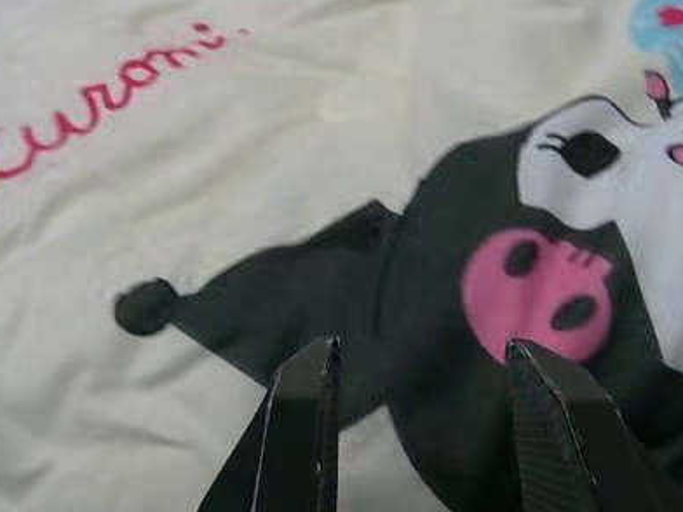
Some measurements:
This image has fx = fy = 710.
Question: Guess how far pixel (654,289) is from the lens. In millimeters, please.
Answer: 171 millimeters

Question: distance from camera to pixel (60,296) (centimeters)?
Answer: 22.7 centimeters

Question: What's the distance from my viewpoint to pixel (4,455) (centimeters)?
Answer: 20.8 centimeters

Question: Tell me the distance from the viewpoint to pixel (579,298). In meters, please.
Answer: 0.175 meters

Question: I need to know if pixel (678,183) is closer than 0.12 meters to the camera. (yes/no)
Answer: no

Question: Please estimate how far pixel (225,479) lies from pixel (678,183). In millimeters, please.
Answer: 153 millimeters

